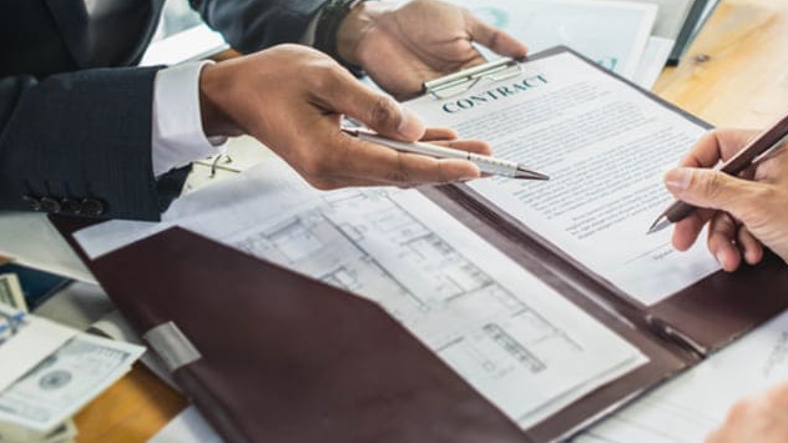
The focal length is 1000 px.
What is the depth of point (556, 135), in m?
0.928
